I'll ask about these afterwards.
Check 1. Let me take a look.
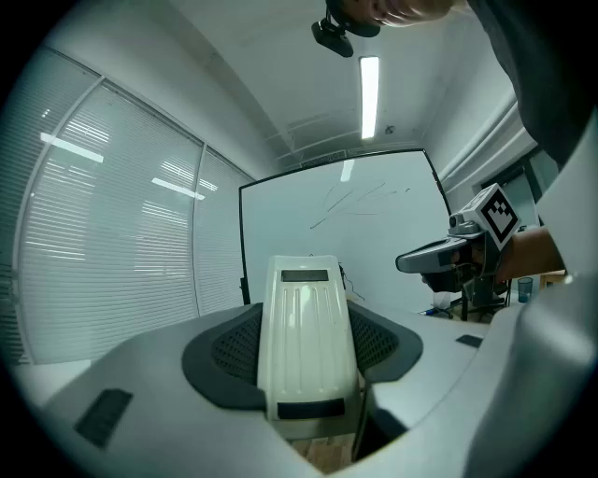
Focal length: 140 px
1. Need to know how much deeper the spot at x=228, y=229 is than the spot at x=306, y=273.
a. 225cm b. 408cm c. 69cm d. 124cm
d.
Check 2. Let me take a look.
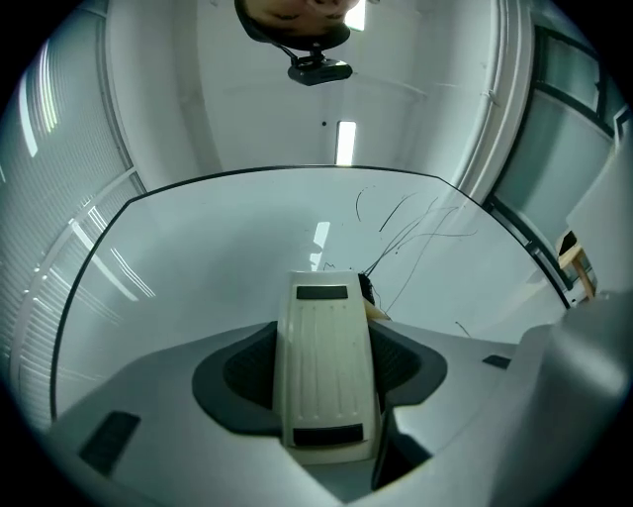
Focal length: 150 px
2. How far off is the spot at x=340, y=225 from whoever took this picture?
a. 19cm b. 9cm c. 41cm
a.
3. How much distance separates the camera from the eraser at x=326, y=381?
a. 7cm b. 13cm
a.
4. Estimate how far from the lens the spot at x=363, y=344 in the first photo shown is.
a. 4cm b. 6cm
b.
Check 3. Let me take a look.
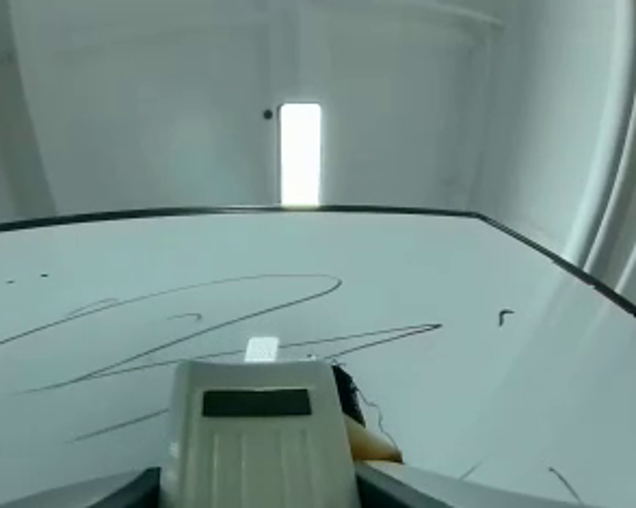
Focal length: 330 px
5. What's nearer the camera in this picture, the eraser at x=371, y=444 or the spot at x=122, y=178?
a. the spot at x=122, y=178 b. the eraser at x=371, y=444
b.
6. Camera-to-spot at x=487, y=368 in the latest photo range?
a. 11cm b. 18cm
b.
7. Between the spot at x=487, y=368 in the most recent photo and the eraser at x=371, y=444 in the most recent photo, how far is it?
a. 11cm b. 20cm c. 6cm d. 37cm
a.
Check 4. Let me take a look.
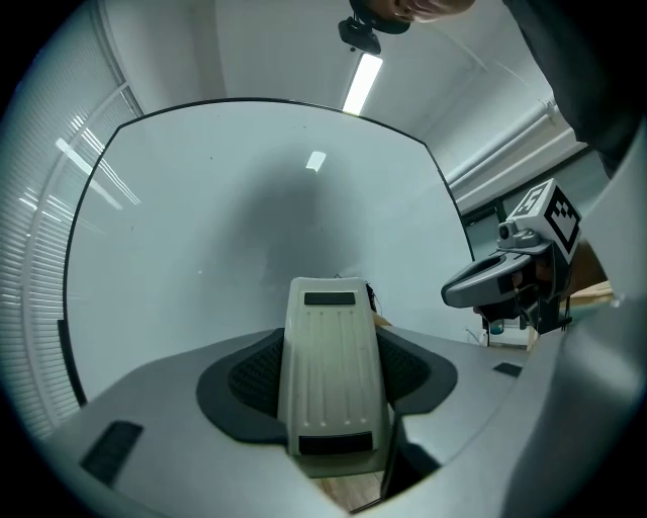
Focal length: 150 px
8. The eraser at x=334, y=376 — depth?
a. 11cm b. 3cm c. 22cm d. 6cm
d.
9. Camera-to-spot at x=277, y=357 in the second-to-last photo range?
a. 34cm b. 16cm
b.
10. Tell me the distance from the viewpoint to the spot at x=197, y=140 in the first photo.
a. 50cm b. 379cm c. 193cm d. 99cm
d.
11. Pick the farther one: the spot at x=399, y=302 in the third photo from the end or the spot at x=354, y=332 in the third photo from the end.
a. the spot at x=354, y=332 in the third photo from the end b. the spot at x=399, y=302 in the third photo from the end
b.
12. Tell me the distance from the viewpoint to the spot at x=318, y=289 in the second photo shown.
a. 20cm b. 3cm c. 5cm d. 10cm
d.
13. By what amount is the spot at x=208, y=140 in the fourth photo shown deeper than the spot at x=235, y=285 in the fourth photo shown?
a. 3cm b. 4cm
b.
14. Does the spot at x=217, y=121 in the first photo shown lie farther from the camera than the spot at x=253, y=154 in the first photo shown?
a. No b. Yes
a.
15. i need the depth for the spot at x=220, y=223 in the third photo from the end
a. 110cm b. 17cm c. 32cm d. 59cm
b.
